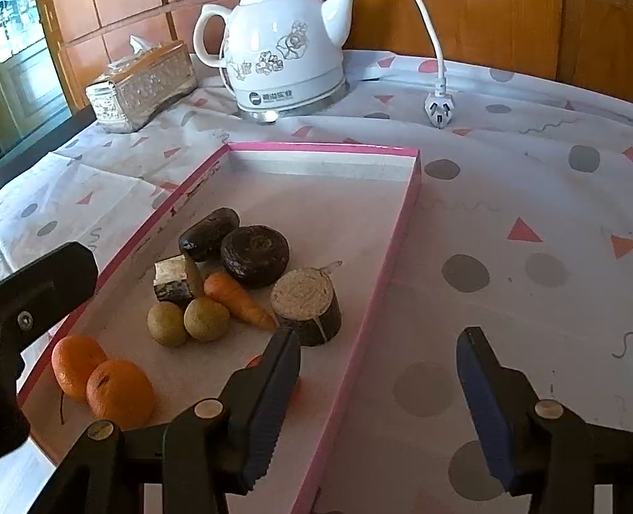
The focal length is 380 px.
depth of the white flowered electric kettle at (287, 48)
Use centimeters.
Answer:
38.0
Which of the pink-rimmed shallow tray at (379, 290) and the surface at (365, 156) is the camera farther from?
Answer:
surface at (365, 156)
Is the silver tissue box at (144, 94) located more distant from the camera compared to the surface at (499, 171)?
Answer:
yes
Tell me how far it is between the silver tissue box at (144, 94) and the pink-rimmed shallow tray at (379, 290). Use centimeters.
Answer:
53.0
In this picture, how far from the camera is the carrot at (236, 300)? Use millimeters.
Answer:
221
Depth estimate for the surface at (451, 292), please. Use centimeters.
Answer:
21.6
